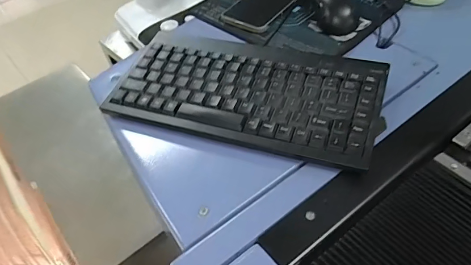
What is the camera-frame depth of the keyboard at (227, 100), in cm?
43.2
